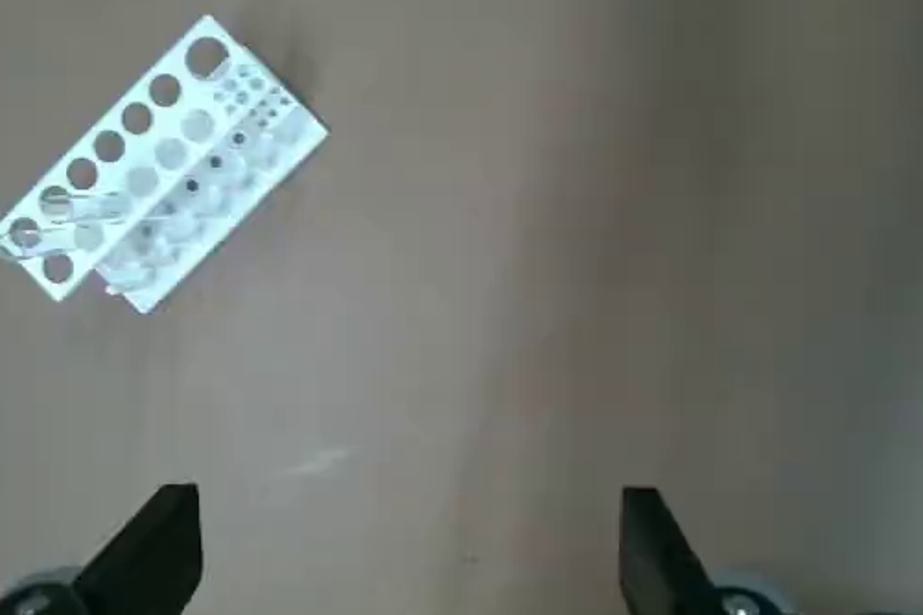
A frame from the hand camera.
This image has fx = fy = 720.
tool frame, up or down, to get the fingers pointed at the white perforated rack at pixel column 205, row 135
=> Up.
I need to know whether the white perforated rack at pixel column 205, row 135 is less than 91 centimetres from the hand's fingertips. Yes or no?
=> Yes.
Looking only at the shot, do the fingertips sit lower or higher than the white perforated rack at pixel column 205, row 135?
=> Lower.
